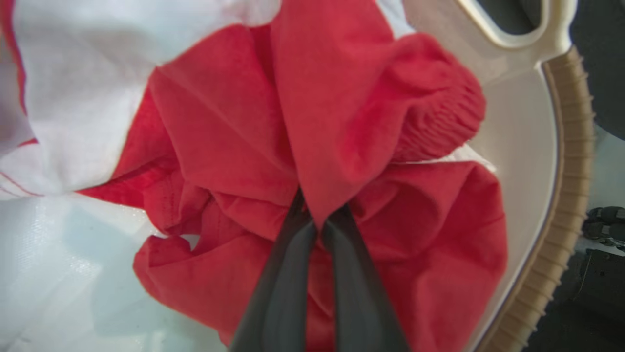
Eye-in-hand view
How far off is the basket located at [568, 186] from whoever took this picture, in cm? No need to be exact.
Roughly 10 centimetres.

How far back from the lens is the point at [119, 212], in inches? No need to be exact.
Maybe 5 inches.

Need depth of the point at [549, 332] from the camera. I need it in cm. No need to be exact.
Maybe 26 centimetres.

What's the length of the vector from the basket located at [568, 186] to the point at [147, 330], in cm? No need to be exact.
Looks like 23 centimetres.

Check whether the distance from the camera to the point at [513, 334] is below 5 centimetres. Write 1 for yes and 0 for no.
0

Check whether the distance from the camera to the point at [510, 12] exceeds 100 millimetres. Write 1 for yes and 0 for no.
1

